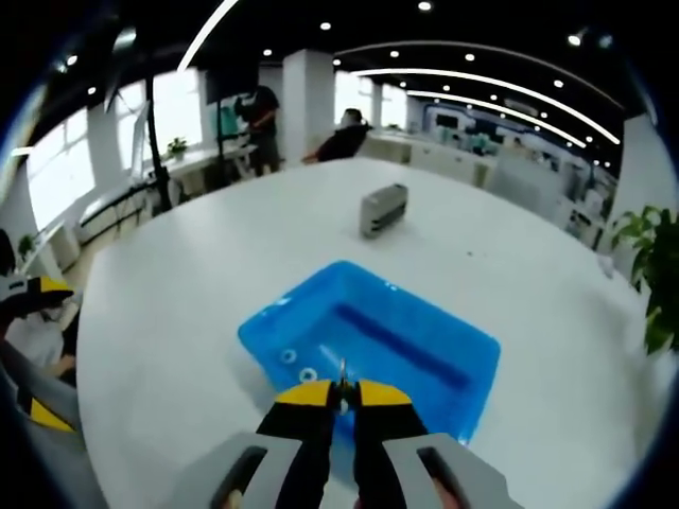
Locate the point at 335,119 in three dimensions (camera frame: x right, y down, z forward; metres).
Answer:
(-0.110, -2.872, 3.588)

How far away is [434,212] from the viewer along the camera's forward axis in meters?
0.486

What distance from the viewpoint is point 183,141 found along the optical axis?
184.3 centimetres

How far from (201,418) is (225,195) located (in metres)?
0.599

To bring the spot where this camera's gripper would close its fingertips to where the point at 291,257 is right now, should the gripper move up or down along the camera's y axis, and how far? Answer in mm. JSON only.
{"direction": "up", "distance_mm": 81}

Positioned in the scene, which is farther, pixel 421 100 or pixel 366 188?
pixel 421 100

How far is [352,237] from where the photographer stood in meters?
0.376

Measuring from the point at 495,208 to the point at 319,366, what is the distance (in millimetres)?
702

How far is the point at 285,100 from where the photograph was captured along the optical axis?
2917 mm

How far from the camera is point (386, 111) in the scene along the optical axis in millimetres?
4660

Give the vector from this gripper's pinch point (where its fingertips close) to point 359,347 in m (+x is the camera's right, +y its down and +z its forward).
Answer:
(0.013, 0.012, 0.080)

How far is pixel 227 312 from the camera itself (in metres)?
0.236

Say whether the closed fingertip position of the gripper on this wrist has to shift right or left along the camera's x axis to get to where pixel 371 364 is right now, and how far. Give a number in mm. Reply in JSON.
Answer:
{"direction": "right", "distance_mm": 23}

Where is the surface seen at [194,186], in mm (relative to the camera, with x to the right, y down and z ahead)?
(-1700, -973, 2070)

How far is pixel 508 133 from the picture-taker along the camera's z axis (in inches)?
121.64

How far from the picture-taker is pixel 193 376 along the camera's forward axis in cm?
16.5

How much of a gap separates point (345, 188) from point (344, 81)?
4810 mm

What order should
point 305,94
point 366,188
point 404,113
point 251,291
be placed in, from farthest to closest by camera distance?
point 404,113, point 305,94, point 366,188, point 251,291

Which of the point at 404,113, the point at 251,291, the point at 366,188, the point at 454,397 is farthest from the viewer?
the point at 404,113

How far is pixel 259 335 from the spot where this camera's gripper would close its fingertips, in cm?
8.0

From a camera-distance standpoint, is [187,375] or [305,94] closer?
[187,375]

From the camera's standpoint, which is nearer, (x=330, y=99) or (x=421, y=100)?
(x=330, y=99)

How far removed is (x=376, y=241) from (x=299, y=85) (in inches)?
149.33

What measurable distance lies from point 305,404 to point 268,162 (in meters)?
2.490

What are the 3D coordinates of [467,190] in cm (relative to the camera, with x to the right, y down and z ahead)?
(46.0, -29.2, 69.4)

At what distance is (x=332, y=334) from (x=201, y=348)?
14.2 centimetres

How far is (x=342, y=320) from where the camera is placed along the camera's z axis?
9.08 inches
